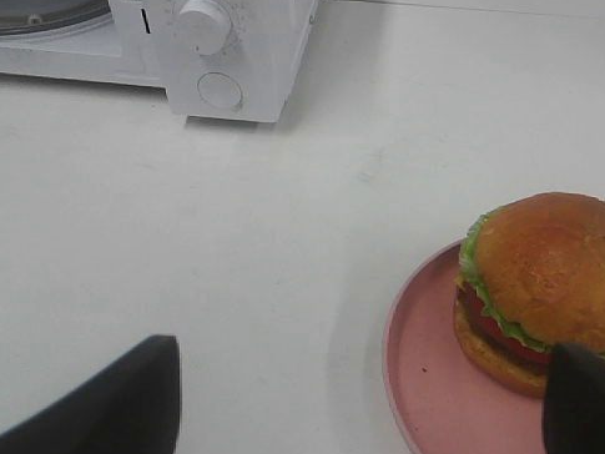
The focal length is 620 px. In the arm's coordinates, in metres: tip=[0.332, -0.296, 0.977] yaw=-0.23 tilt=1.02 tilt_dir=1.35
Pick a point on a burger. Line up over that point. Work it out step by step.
Burger: pixel (559, 287)
Where the gripper would land: below the picture
Offset right in the picture ≈ 0.100 m
Offset up in the picture ≈ 0.119 m
Picture right, in the arm's axes = (cos(yaw), sin(yaw)) = (cos(-0.23), sin(-0.23)) = (0.974, -0.228)
Picture up, in the arm's axes = (-sin(yaw), cos(yaw)) = (0.228, 0.974)
Move = offset right * picture right + offset up * picture up = 0.100 * (0.974, -0.228) + 0.119 * (0.228, 0.974) = (0.125, 0.093) m
Target = tip + move = (0.332, -0.296) + (0.125, 0.093) = (0.457, -0.203) m
Distance to move = sqrt(0.125^2 + 0.093^2) = 0.156 m
Lined up already (within 0.02 m)? 0.156 >= 0.02, so no
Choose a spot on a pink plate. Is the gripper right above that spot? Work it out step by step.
Pink plate: pixel (469, 444)
Where the gripper would land: below the picture
Offset right in the picture ≈ 0.059 m
Offset up in the picture ≈ 0.065 m
Picture right, in the arm's axes = (cos(yaw), sin(yaw)) = (cos(-0.23), sin(-0.23)) = (0.974, -0.228)
Picture up, in the arm's axes = (-sin(yaw), cos(yaw)) = (0.228, 0.974)
Move = offset right * picture right + offset up * picture up = 0.059 * (0.974, -0.228) + 0.065 * (0.228, 0.974) = (0.072, 0.050) m
Target = tip + move = (0.332, -0.296) + (0.072, 0.050) = (0.404, -0.246) m
Distance to move = sqrt(0.072^2 + 0.050^2) = 0.088 m
Lined up (within 0.02 m)? 0.088 >= 0.02, so no
